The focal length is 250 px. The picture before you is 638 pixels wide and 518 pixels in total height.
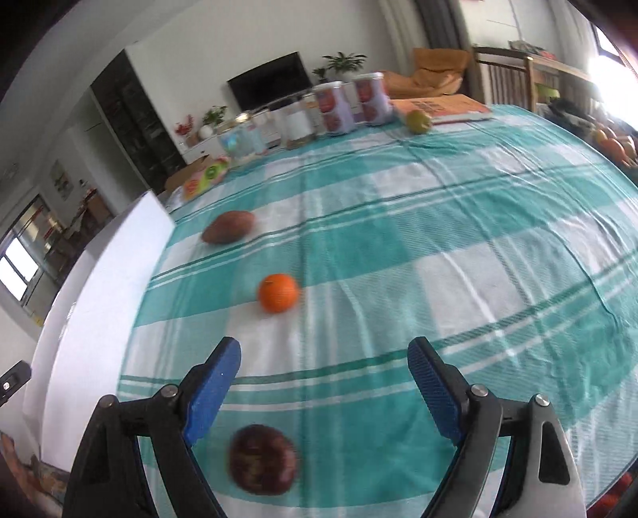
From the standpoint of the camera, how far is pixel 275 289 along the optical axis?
19.8 cm

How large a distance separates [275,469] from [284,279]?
14.5 centimetres

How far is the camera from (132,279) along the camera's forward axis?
11.76 inches

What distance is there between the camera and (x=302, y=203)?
12.45 inches

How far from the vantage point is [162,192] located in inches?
109.43

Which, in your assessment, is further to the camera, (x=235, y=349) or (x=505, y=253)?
(x=505, y=253)

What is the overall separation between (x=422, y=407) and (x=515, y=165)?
0.330m

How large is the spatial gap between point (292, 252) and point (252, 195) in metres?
0.198

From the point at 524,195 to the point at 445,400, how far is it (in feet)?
0.875

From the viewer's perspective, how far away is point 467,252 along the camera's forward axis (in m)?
0.185

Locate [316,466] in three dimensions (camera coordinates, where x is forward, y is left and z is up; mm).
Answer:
(117, 4, -119)

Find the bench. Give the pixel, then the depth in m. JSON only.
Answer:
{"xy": [459, 223], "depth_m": 0.209}

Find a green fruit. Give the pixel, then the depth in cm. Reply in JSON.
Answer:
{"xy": [418, 120], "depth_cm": 34.7}

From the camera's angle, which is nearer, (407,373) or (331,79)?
(407,373)

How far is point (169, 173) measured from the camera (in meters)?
2.642

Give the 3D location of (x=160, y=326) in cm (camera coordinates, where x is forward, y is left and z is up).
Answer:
(25.3, 20.3, -6.5)

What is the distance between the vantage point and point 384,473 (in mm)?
104

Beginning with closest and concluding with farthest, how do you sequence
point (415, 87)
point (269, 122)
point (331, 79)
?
1. point (269, 122)
2. point (415, 87)
3. point (331, 79)

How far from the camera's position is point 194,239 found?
36.5 centimetres
